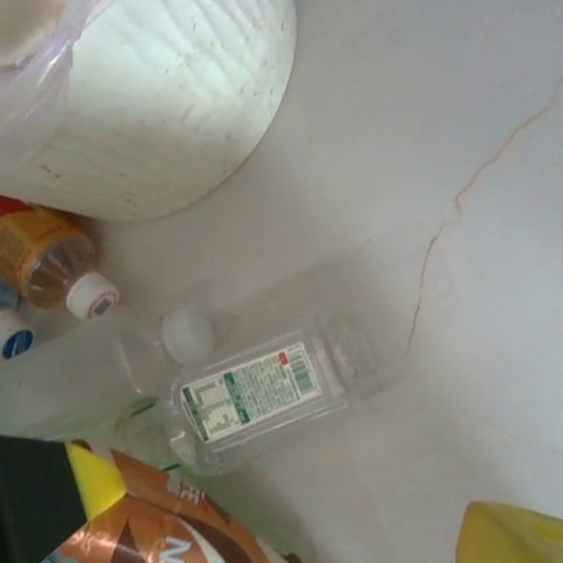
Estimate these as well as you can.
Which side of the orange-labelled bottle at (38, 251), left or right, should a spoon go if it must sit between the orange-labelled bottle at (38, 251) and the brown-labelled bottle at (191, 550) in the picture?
right

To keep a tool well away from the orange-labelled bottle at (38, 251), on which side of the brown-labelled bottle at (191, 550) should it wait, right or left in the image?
right

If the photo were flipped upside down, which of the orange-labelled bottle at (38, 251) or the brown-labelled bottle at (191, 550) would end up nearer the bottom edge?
the orange-labelled bottle

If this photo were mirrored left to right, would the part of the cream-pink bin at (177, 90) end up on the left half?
no

